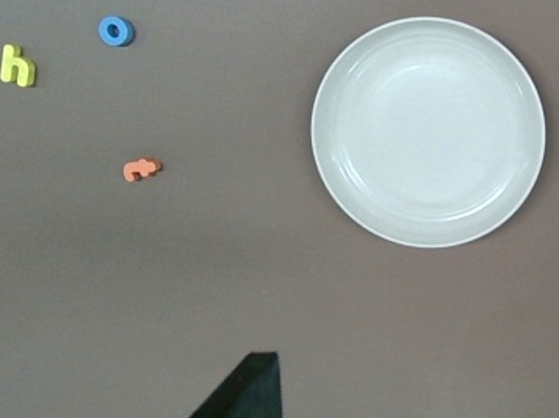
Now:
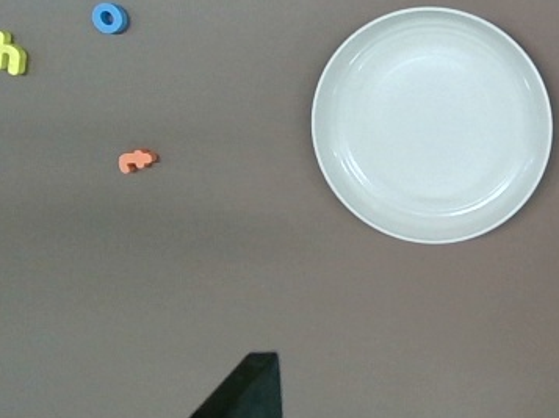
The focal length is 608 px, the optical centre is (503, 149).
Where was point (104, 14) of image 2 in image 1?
[110, 27]
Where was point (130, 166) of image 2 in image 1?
[135, 175]
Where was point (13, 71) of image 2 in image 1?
[22, 83]
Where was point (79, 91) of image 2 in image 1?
[85, 102]
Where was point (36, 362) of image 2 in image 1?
[41, 369]
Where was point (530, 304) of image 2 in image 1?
[526, 307]
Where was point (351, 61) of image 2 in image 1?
[349, 70]
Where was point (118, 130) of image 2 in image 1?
[123, 139]
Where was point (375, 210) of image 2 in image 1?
[373, 215]
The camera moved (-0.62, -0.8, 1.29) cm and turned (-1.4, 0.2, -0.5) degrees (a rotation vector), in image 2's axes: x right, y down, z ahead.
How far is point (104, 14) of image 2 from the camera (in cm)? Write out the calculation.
Match in image 1: (110, 27)
Lens distortion: too large to triangulate
Depth: about 50.3 cm
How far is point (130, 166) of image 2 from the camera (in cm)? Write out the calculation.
Match in image 1: (135, 175)
Lens distortion: small
Corrected for the turn = (135, 175) rotated by (1.4, -0.2, 0.5) degrees = (132, 157)
Shift in y = 157 - 166 = -9 px, too small to triangulate
Depth: about 52.9 cm
